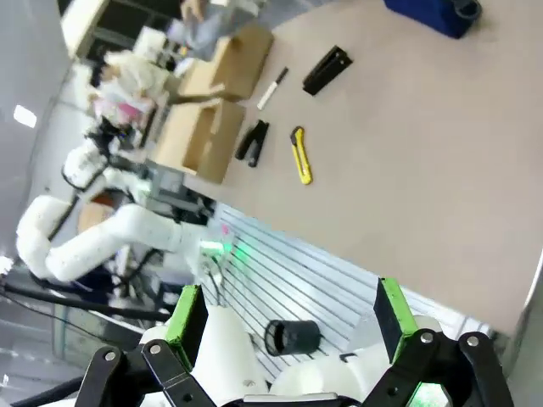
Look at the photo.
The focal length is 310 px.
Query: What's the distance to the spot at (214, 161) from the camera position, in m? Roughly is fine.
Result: 0.88 m
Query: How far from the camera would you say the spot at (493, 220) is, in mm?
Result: 294 mm
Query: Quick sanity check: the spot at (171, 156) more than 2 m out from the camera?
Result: no
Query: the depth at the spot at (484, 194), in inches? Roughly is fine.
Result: 12 in
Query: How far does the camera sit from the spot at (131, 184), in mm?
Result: 2354 mm
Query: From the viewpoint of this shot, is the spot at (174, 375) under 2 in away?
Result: no
